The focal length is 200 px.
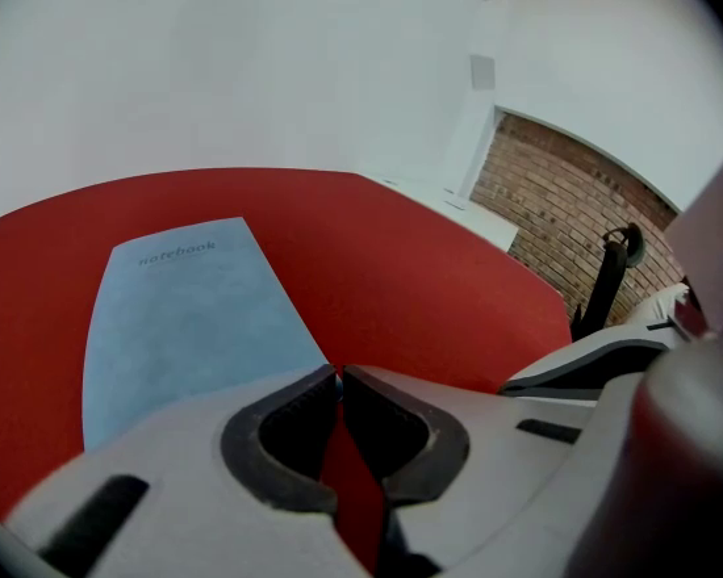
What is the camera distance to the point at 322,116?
1.584 ft

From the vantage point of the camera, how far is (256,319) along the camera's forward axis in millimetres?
128

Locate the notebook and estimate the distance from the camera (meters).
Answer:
(187,317), 0.110 meters

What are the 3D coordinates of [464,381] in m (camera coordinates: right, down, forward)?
(0.084, 0.076, 0.149)

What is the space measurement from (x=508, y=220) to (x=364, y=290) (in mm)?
1499

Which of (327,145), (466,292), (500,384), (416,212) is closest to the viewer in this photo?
(500,384)

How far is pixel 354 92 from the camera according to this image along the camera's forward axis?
483mm

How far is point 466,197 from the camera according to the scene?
4.231ft

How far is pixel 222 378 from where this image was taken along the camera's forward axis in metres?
0.102

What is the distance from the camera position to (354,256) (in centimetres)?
23.7

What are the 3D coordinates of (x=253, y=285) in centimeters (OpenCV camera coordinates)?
(-8.4, -0.1, 14.0)

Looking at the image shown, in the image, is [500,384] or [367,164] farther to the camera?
[367,164]

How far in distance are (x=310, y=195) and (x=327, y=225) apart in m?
0.140

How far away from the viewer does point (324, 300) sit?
170mm

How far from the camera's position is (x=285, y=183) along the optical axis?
392mm

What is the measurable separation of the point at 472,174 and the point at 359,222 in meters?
1.317

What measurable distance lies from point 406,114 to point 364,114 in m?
0.255

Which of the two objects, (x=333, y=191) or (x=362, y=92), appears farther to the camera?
(x=362, y=92)
